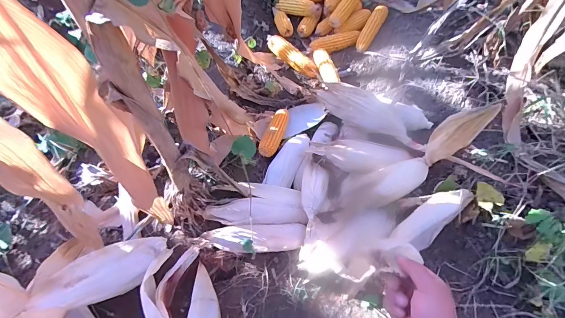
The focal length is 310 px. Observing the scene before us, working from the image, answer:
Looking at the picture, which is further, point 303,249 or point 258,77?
point 258,77

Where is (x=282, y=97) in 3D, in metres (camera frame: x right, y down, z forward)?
(0.001, -0.177, 0.899)

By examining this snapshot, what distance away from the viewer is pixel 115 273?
57.7 cm

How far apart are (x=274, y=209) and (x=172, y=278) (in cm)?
24.1

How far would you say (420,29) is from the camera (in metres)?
0.917

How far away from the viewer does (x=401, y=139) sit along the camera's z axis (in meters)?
0.698

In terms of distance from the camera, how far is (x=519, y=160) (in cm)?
63.6

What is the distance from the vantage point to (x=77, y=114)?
0.379 metres

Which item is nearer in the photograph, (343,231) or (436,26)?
(343,231)

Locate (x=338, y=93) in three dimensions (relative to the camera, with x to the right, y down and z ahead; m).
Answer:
(0.136, -0.158, 0.752)

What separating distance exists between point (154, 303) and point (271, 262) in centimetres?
24.0

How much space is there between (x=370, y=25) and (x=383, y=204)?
616 millimetres

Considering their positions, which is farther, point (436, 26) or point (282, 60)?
point (282, 60)

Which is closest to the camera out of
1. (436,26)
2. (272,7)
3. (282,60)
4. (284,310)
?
(284,310)

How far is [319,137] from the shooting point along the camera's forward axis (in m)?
0.772

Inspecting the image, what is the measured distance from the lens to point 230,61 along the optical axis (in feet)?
2.971

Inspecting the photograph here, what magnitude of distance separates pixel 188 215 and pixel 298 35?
0.680m

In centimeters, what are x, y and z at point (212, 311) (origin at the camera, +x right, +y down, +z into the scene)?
(-12.6, 27.4, 55.7)

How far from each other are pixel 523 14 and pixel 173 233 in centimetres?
92.1

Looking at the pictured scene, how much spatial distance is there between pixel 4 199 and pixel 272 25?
35.37 inches

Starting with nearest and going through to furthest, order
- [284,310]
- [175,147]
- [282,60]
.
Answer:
[175,147] → [284,310] → [282,60]

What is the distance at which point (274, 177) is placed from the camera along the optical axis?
73.3 centimetres

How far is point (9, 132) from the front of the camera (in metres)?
0.363
